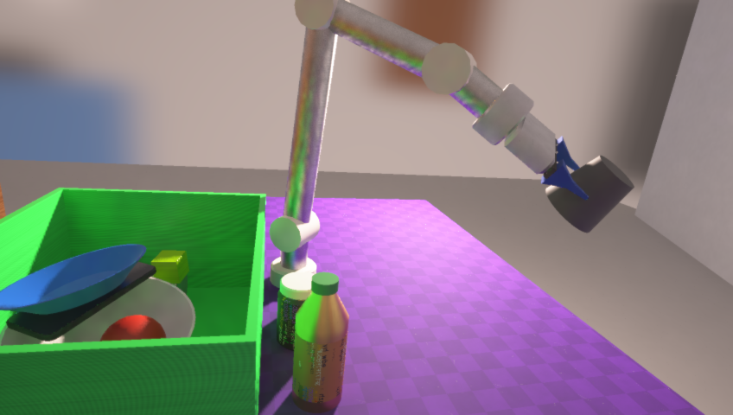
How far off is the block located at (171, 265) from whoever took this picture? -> About 56.6 cm.
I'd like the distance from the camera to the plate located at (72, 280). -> About 48.0 cm.
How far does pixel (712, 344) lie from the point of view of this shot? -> About 213.8 cm.
